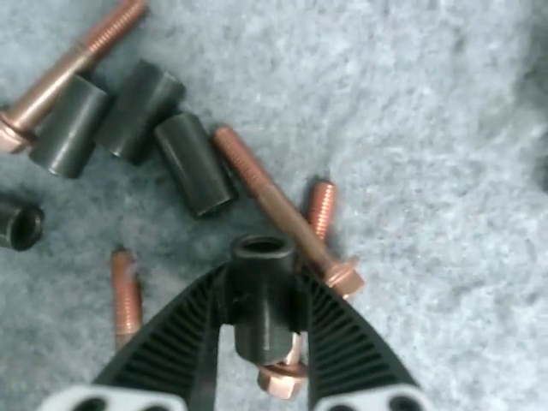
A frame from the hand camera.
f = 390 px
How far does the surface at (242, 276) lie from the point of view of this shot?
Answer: roughly 11.0 cm
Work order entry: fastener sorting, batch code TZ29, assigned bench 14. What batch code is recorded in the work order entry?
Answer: The recorded batch code is TZ29.
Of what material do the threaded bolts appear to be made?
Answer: The bolts appear to be made of copper-coloured metal.
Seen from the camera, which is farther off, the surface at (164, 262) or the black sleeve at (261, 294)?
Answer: the surface at (164, 262)
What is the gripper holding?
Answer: A dark, hollow cylindrical sleeve
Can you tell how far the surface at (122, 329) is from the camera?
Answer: roughly 13.8 cm
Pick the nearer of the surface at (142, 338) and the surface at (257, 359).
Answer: the surface at (142, 338)
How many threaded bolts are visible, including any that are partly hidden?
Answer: There are four threaded bolts visible.
